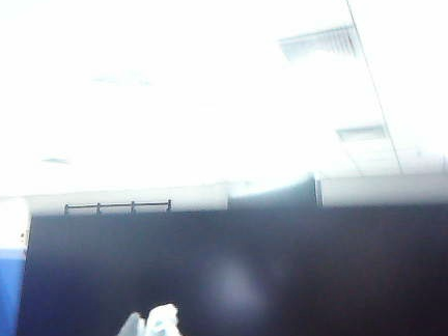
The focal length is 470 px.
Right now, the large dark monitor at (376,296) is 0.407 m from the gripper tips.
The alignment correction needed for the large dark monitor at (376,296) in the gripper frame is 0.179 m right and 0.277 m down.
